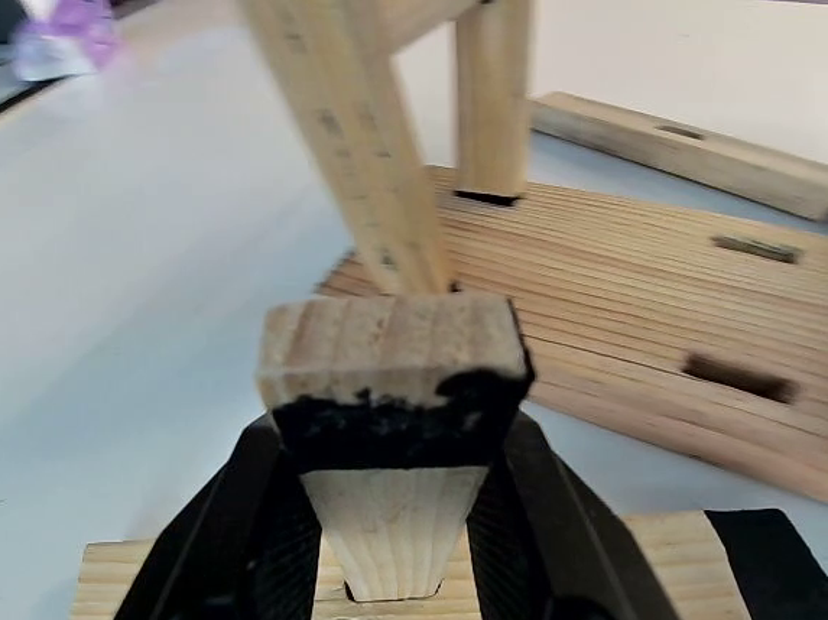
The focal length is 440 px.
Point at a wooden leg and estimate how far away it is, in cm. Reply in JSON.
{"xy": [325, 48], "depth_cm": 11.9}
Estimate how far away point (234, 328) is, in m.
0.229
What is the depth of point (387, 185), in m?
0.148
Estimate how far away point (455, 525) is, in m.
0.079
